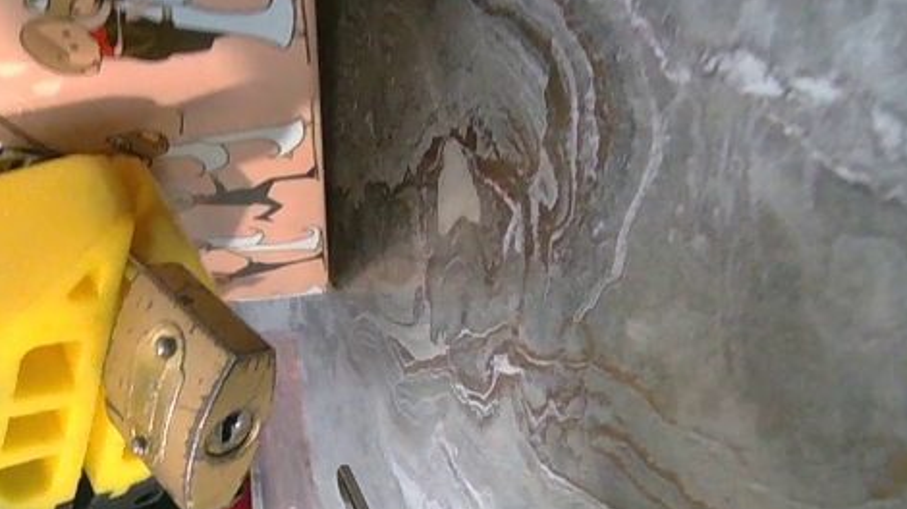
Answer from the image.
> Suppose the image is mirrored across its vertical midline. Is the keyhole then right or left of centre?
right
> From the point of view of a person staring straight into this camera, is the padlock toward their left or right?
right
